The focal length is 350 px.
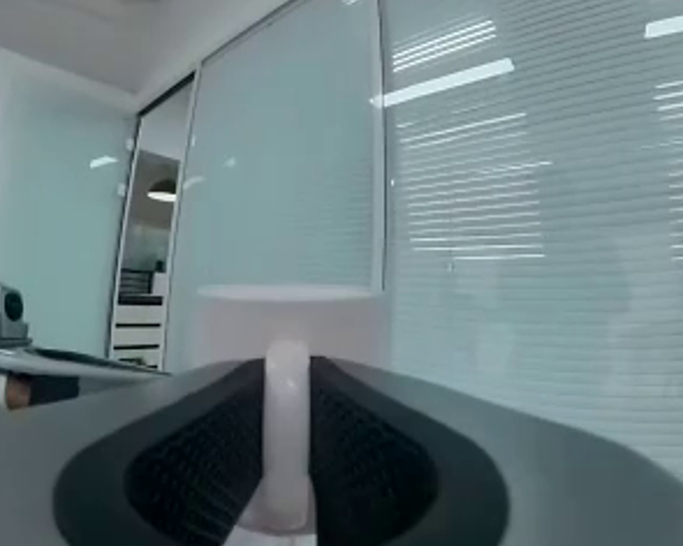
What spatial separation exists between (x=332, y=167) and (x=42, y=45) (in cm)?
280.2

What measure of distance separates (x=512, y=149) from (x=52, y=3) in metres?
3.52

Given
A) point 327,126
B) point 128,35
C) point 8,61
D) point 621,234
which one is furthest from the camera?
point 128,35

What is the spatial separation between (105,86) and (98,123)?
33.4 centimetres

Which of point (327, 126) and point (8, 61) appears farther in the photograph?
point (8, 61)

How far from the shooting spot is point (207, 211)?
5.181 ft

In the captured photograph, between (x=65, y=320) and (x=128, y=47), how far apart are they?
2412 millimetres

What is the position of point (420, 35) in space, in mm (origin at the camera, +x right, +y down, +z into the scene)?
(268, -729, 930)

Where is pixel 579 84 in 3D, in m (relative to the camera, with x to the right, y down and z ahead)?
(0.580, -0.412, 0.674)

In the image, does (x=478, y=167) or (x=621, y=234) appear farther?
(x=478, y=167)

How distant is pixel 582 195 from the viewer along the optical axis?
0.69 meters

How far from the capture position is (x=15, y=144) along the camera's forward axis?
1.75m

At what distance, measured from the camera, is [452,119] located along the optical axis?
884 millimetres

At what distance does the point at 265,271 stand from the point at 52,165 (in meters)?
2.09

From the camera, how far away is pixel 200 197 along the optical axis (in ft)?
5.35

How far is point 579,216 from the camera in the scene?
0.70m

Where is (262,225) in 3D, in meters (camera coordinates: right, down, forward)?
(-0.305, -0.179, 1.324)

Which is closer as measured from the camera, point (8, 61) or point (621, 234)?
point (621, 234)

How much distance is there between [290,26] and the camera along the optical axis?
1.28 m

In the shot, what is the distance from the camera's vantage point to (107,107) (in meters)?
2.22

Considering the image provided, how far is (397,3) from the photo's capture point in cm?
97.2

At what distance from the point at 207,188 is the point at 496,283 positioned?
4.453 feet

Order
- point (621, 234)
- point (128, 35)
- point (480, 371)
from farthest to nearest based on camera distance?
point (128, 35), point (480, 371), point (621, 234)
